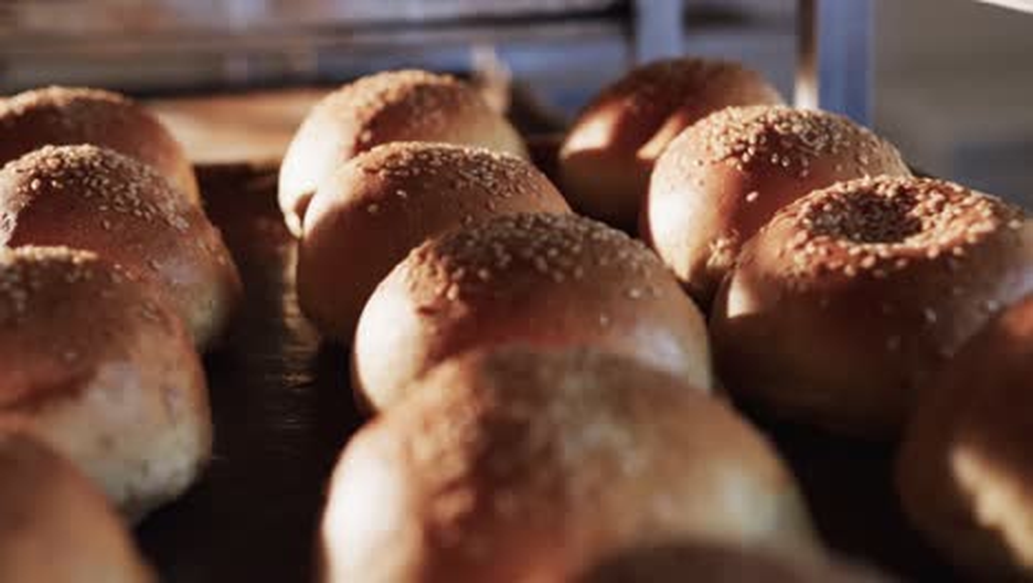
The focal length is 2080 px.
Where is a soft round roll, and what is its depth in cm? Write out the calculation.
Pixel: (526, 303)
Opposite edges: (363, 312), (680, 290)
Size in pixels = √((680 − 363)² + (312 − 290)²) = 318 px
True size ≈ 9.3 cm
Depth = focal length × true size ÷ size in pixels = 2080 × 9.3 ÷ 318 = 60.8 cm
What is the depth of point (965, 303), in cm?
60.9
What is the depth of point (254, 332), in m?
0.740
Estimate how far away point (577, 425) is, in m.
0.483
